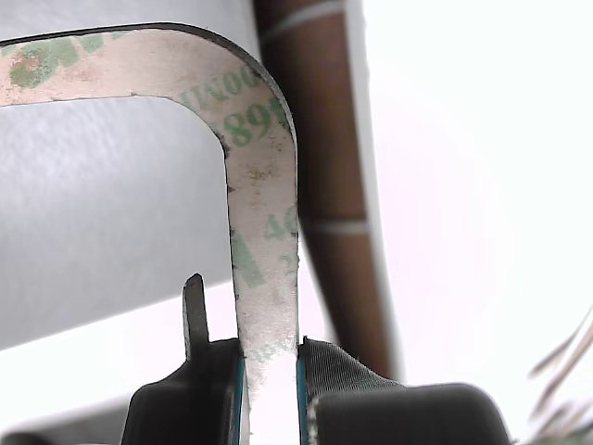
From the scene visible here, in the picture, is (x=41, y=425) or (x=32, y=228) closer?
(x=32, y=228)

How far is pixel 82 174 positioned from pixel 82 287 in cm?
6.5

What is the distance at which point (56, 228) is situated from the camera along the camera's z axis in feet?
0.830

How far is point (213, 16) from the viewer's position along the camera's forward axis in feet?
0.695

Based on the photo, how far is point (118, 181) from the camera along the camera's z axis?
24.7 cm

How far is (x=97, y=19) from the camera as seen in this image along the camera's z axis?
19.8 centimetres

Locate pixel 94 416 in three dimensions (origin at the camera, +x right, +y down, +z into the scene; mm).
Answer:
(-128, 108, 352)

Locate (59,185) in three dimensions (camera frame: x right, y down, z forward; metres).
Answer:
(-0.100, -0.021, 0.239)

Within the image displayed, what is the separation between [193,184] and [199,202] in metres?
0.010

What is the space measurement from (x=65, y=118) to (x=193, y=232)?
0.267 ft

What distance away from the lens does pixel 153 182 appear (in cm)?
25.2

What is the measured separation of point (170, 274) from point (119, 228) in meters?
0.038

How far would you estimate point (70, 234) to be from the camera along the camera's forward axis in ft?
0.844

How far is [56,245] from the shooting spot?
259 mm

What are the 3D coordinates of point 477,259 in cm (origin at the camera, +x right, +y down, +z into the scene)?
(9.5, 1.2, 34.6)

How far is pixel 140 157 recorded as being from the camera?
24.2 centimetres

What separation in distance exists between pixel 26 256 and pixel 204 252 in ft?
0.273

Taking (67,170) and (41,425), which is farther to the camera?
(41,425)

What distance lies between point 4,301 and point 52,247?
0.149 ft

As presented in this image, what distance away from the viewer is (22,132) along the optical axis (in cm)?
21.7
